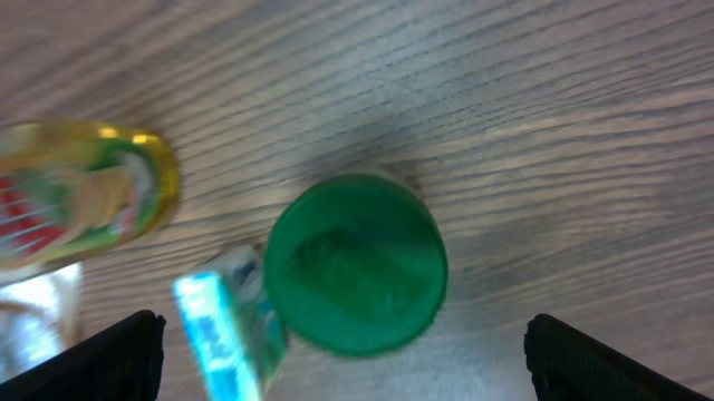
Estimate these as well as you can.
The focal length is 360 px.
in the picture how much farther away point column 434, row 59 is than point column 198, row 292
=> approx. 27 mm
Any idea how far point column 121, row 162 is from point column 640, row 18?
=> approx. 265 mm
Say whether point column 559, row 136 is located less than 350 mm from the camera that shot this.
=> yes
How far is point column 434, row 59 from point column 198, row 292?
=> approx. 167 mm
